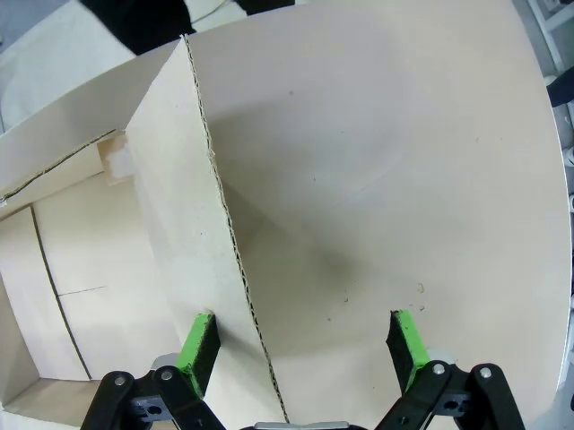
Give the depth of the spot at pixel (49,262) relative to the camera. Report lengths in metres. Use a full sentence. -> The spot at pixel (49,262) is at a depth of 0.313m.
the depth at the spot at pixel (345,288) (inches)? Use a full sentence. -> The depth of the spot at pixel (345,288) is 11.9in.
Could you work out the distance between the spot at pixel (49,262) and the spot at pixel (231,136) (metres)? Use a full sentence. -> A straight line from the spot at pixel (49,262) to the spot at pixel (231,136) would be 0.256m long.
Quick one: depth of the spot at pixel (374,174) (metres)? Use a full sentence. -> The camera is separated from the spot at pixel (374,174) by 0.285m.
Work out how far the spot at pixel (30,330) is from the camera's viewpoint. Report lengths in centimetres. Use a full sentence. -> From the viewpoint of this photo, the spot at pixel (30,330) is 32.5cm away.
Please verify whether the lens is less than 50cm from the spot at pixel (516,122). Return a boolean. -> True
